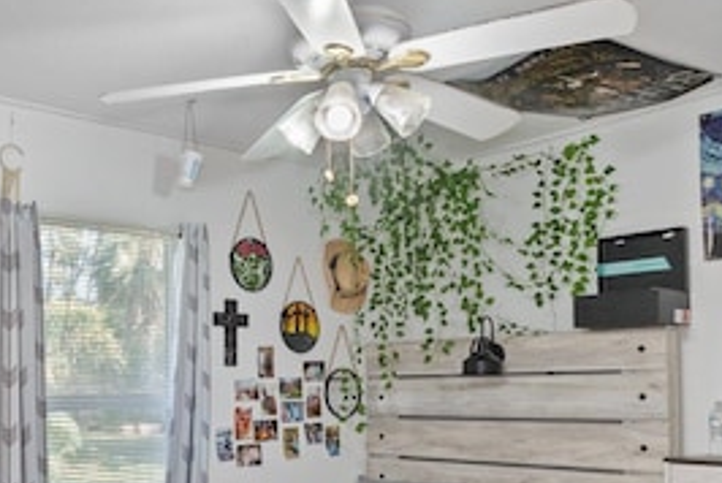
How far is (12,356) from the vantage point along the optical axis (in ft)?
10.9

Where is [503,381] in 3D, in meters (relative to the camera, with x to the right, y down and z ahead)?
(0.67, 0.69, 4.48)

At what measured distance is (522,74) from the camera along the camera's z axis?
12.2ft

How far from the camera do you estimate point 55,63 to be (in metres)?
3.28

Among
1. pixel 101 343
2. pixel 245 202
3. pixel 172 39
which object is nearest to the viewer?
pixel 172 39

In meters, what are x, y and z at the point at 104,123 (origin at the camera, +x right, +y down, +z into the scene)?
(-1.17, -0.54, 3.97)

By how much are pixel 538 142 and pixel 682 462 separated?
1.76m

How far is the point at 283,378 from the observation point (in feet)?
15.0

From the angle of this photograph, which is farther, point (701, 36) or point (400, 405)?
point (400, 405)

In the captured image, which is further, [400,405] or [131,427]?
[400,405]

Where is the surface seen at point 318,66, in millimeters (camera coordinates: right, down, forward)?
(-136, -490, 2643)

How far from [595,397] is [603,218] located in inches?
32.3

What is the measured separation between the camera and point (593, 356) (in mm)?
4230

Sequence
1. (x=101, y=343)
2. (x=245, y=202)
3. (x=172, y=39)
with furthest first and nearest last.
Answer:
(x=245, y=202) > (x=101, y=343) > (x=172, y=39)

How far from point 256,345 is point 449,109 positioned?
191 centimetres

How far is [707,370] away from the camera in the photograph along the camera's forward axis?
160 inches

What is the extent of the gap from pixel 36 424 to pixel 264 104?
166 cm

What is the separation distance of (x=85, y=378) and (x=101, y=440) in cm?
30

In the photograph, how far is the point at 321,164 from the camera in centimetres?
477

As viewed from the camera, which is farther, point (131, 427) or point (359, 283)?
point (359, 283)

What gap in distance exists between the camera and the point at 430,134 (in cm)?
451

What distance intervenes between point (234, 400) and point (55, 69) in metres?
1.83

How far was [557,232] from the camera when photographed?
4.52 meters
